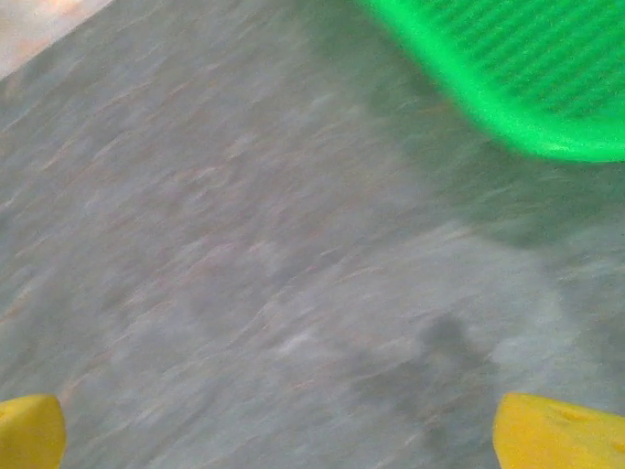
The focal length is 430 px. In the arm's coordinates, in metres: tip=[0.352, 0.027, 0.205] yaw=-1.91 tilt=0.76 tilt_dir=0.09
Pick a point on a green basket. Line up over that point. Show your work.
Green basket: at (540, 85)
Going straight down, the gripper lands at: (390, 374)
Error right in the image ≈ 0.083 m
Error up in the image ≈ 0.127 m
Image right, in the arm's axes = (cos(yaw), sin(yaw)) = (cos(-1.91), sin(-1.91)) = (-0.333, -0.943)
Image up, in the arm's axes = (-sin(yaw), cos(yaw)) = (0.943, -0.333)
Move = error right × image right + error up × image up = 0.083 × (-0.333, -0.943) + 0.127 × (0.943, -0.333) = (0.092, -0.121) m
New position = tip + move = (0.352, 0.027) + (0.092, -0.121) = (0.444, -0.094) m
Distance to move = √(0.092² + (-0.121)²) = 0.152 m
Lined up already (within 0.02 m)? 0.152 ≥ 0.02, so no
